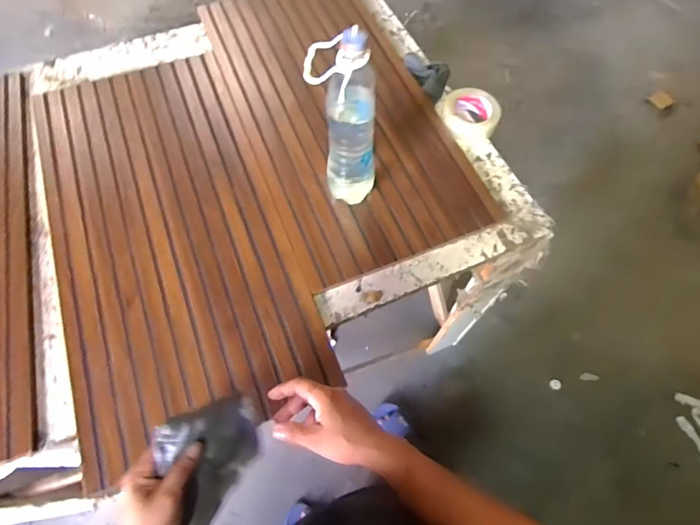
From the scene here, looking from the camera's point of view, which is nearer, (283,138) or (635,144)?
(283,138)

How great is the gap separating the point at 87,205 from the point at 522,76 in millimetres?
2015

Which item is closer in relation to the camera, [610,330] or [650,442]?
[650,442]

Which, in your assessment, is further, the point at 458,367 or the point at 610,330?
the point at 610,330

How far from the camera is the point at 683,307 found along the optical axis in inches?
66.17

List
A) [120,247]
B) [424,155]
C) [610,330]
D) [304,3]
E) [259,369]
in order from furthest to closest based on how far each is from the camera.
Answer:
1. [610,330]
2. [304,3]
3. [424,155]
4. [120,247]
5. [259,369]

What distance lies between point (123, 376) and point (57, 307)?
16.1 centimetres

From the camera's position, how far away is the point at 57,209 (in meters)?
0.707

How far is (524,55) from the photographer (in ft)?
6.522

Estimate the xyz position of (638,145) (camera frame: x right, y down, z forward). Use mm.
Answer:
(1265, -511, 1790)

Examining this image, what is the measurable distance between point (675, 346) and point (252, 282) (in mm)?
1774

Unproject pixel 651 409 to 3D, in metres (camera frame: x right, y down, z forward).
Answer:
(1.076, 0.523, 1.457)

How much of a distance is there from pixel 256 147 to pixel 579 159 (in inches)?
67.10

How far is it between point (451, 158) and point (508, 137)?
148.3 centimetres

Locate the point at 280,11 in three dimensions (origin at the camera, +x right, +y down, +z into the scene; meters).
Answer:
(-0.162, -0.587, 0.953)

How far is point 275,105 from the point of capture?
2.747 feet

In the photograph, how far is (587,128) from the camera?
6.216 ft

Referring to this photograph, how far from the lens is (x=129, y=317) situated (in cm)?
63.0

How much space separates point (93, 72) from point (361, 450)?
0.902 metres

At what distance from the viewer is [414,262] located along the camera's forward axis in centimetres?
69.6

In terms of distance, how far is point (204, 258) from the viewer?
2.229ft

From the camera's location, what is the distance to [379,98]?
841mm

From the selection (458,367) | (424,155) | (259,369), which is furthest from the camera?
(458,367)
